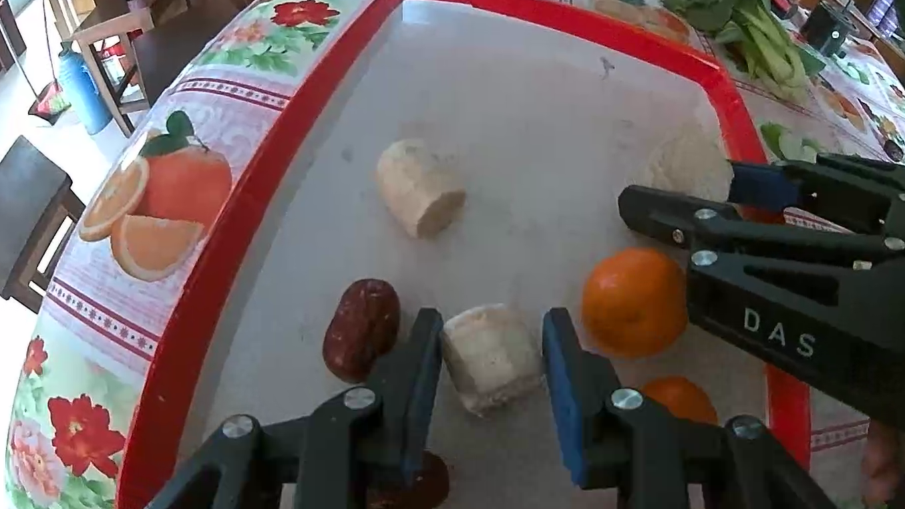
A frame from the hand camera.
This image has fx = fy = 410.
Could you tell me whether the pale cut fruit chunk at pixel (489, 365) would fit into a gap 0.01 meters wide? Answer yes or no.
No
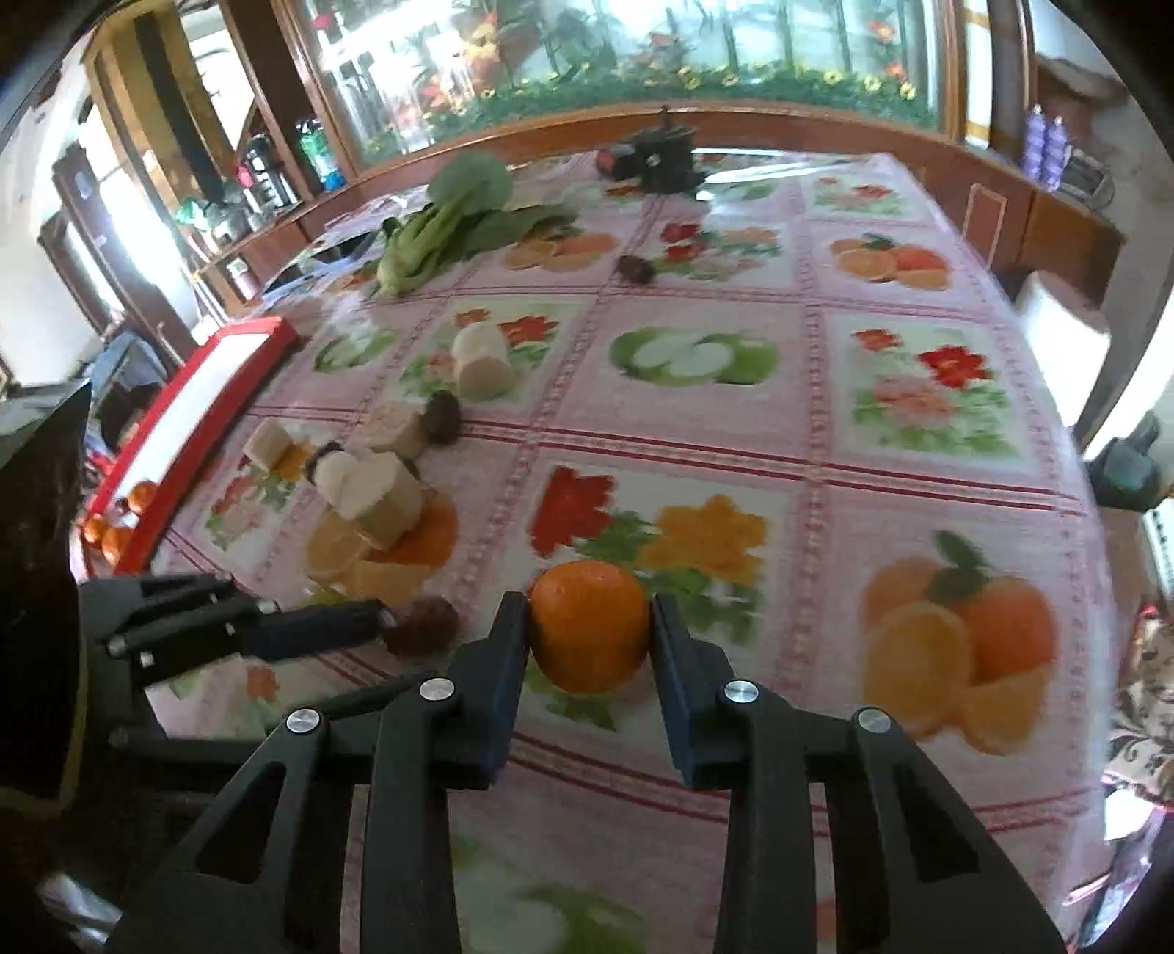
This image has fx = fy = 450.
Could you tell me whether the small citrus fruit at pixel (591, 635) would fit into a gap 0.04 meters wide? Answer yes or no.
Yes
